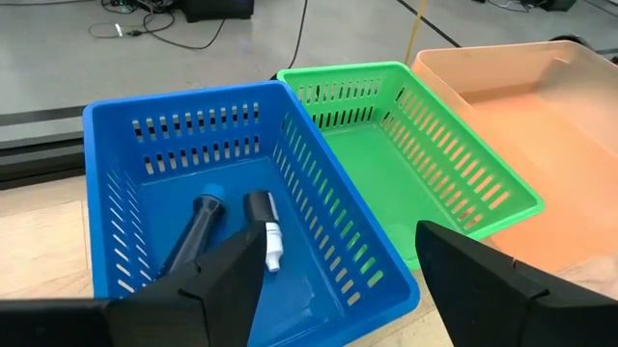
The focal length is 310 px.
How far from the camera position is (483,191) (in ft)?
0.676

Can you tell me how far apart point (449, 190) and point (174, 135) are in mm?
190

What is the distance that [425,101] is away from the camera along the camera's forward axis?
23.6cm

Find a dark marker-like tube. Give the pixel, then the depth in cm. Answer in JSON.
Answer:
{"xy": [194, 237], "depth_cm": 16.2}

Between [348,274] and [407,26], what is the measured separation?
282.5 cm

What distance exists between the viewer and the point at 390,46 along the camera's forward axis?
225.6cm

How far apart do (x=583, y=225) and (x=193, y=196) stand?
1.010ft

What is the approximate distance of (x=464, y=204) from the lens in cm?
21.8

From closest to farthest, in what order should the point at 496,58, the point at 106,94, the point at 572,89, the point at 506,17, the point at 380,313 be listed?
the point at 380,313, the point at 496,58, the point at 572,89, the point at 106,94, the point at 506,17

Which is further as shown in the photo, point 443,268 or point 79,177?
point 79,177

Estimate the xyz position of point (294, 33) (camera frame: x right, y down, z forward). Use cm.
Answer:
(-11.3, -97.6, 211.3)

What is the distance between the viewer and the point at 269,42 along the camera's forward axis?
1975mm

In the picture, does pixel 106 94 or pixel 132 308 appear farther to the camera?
pixel 106 94

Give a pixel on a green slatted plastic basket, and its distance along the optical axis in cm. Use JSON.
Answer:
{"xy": [415, 145], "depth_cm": 25.0}

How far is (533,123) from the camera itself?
0.343 m

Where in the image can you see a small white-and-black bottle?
(270, 226)

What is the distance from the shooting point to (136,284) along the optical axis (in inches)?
5.29

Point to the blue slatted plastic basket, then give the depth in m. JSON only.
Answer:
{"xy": [194, 145], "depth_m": 0.195}

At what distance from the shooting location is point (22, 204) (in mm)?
175

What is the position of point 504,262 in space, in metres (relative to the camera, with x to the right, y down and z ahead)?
(0.045, 0.020, 0.072)
